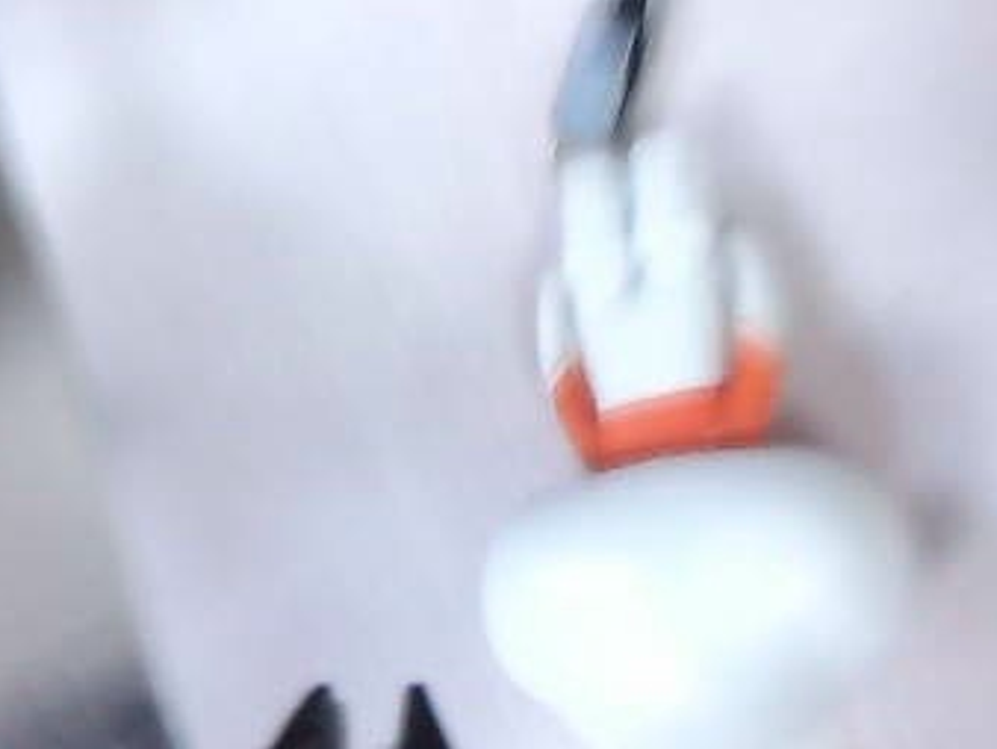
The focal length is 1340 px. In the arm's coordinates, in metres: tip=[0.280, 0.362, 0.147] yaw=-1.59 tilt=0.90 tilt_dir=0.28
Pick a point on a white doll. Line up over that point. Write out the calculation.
White doll: pixel (697, 597)
Going straight down, the gripper lands at: (669, 661)
Offset right in the picture ≈ 0.004 m
Offset up in the picture ≈ 0.008 m
Picture right, in the arm's axes = (cos(yaw), sin(yaw)) = (cos(-1.59), sin(-1.59)) = (-0.019, -1.000)
Picture up, in the arm's axes = (-sin(yaw), cos(yaw)) = (1.000, -0.019)
Move = offset right · picture right + offset up · picture up = 0.004 · (-0.019, -1.000) + 0.008 · (1.000, -0.019) = (0.008, -0.004) m
Target = tip + move = (0.280, 0.362) + (0.008, -0.004) = (0.288, 0.358) m
Length of the move = √(0.008² + (-0.004)²) = 0.009 m
Lined up before the move (within 0.02 m)? 0.009 < 0.02, so yes
